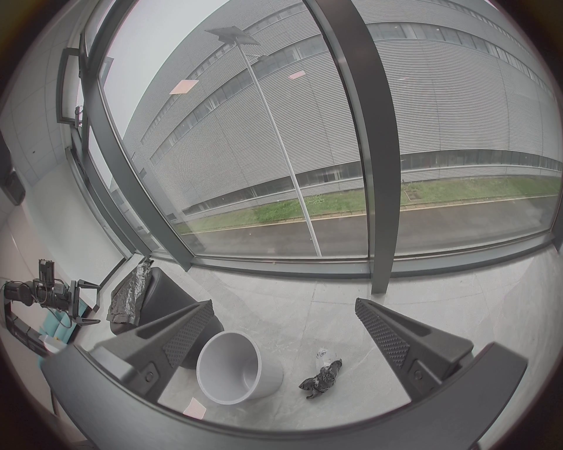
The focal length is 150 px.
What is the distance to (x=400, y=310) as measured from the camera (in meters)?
0.430

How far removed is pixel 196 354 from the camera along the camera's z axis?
18.13 inches
